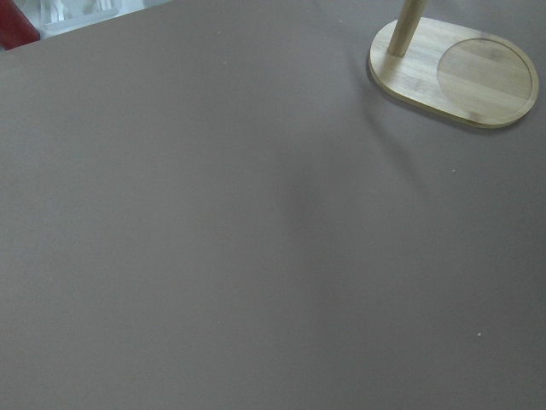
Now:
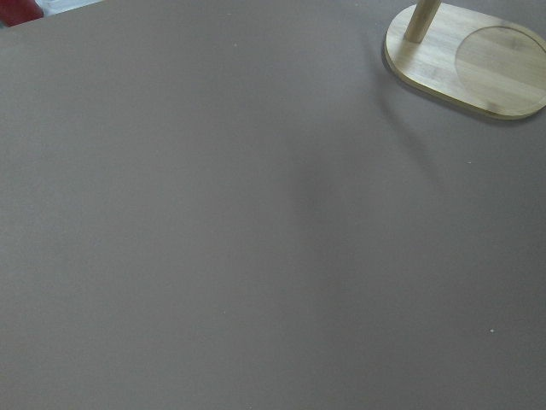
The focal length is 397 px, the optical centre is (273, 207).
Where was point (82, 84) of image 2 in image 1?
[78, 104]
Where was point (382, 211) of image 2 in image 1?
[370, 219]
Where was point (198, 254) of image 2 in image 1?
[192, 265]
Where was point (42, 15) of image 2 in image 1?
[38, 38]
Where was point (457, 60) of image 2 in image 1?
[439, 72]
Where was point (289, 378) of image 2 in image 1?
[283, 385]
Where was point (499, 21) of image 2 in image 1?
[479, 34]
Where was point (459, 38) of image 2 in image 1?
[440, 51]
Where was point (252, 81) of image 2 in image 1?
[242, 97]
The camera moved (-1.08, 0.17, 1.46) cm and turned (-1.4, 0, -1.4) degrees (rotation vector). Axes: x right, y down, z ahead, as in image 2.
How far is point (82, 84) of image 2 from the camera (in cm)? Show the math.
Match in image 1: (78, 104)
Lens distortion: small
Without the rotation = (78, 104) rotated by (1.4, 0, 1.4) degrees = (79, 89)
Shift in y = 89 − 84 = 5 px, too small to triangulate
Estimated depth ≈ 50.8 cm
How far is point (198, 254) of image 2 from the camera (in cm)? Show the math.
Match in image 1: (192, 265)
Lens distortion: small
Without the rotation = (192, 265) rotated by (1.4, 0, 1.4) degrees = (191, 253)
Shift in x = 191 − 198 = -7 px, too small to triangulate
Estimated depth ≈ 44.5 cm
